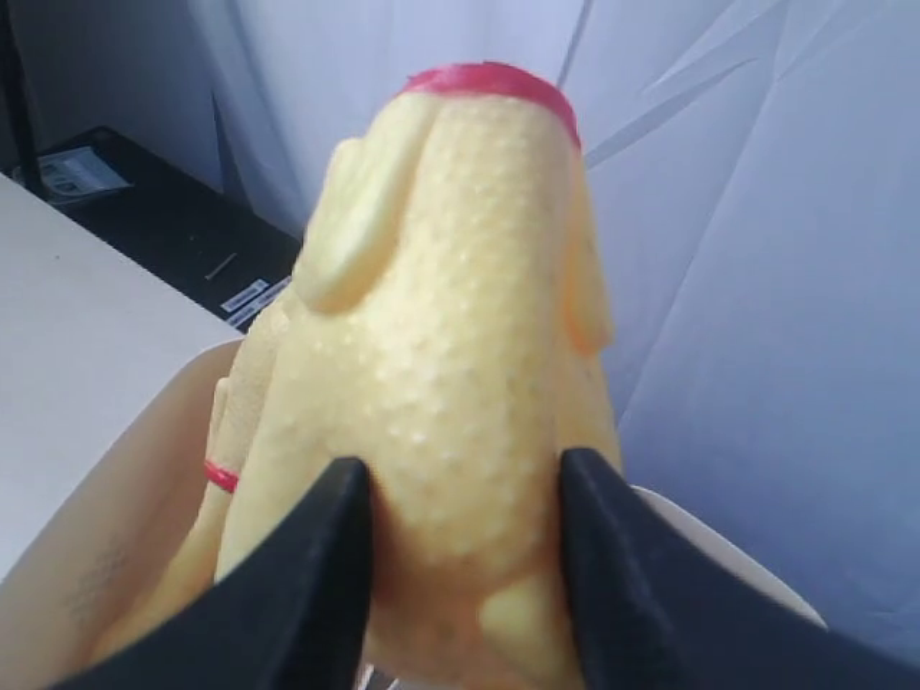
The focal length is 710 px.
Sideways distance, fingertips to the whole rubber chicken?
left: 0.6 cm
